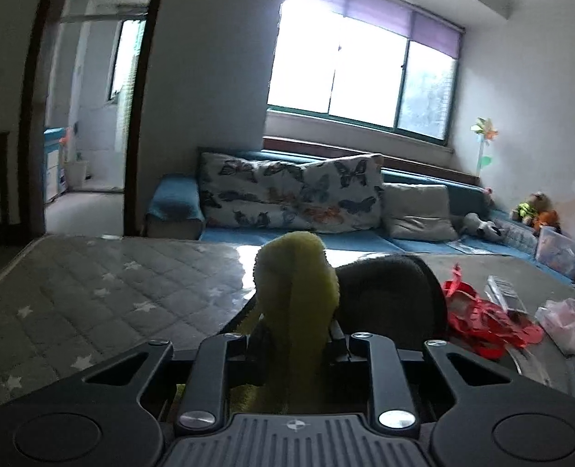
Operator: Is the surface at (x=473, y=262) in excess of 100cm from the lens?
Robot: No.
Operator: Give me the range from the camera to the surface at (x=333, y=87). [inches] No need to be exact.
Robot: 109
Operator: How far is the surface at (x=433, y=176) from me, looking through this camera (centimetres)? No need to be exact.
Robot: 278
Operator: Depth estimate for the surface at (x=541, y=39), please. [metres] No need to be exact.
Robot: 1.79
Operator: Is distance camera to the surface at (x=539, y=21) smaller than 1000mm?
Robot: No.
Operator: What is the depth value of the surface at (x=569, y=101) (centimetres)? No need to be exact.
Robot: 166
